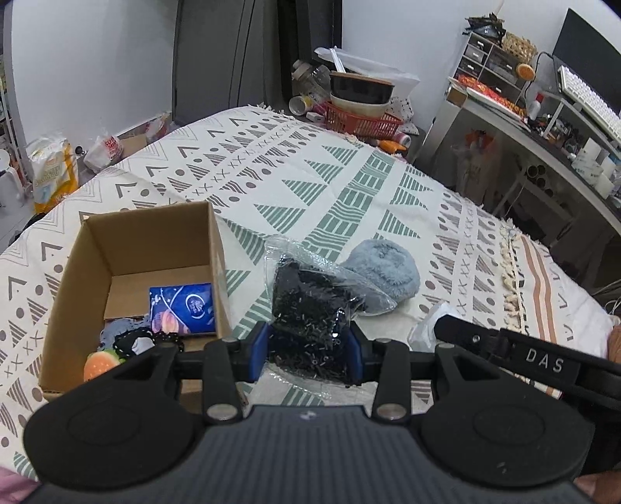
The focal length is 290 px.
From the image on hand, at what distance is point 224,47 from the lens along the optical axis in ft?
3.533

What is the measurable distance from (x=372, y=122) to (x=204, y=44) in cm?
111.1

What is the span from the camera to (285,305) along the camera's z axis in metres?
0.144

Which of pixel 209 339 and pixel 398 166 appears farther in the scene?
pixel 398 166

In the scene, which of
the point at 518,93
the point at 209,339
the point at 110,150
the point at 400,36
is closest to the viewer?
the point at 209,339

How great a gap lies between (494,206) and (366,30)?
78.8 cm

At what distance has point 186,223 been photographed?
0.957 feet

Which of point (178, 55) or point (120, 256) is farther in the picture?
point (178, 55)

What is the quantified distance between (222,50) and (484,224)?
1350 millimetres

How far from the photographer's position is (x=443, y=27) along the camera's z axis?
26.15 inches

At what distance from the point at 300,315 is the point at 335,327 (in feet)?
0.058

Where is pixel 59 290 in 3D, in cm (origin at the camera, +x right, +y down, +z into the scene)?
(-21.8, 2.8, 18.5)

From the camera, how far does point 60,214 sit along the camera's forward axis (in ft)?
1.116

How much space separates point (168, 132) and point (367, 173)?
129.3 centimetres

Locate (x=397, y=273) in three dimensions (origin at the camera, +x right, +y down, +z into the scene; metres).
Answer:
(0.094, 0.015, 0.291)

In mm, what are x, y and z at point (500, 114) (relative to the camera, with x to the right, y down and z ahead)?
(415, -310, 458)

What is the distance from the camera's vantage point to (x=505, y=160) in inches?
29.83

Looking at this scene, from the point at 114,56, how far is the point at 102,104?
9.61 inches

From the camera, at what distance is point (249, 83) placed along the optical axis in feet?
3.813

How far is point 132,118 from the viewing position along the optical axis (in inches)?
47.49

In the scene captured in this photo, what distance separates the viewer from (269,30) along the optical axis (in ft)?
2.025

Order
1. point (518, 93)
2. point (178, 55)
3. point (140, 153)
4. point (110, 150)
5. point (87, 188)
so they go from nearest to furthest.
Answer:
point (87, 188) → point (140, 153) → point (518, 93) → point (110, 150) → point (178, 55)

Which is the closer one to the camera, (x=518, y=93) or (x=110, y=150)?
(x=518, y=93)
